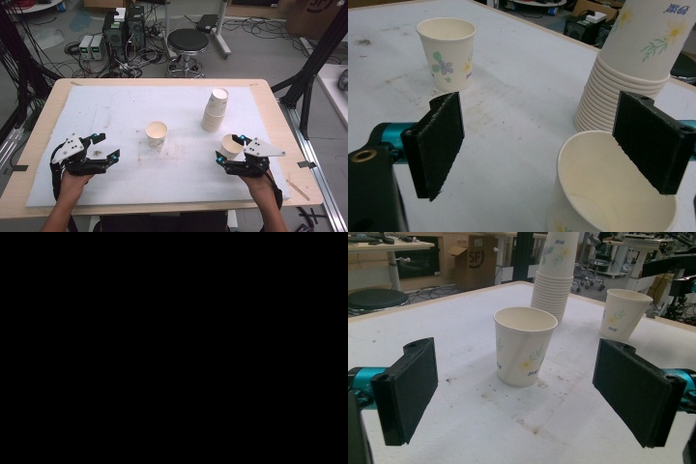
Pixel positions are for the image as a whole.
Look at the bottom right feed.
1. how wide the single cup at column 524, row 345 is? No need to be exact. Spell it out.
Two inches
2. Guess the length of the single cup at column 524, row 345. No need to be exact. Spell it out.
Four inches
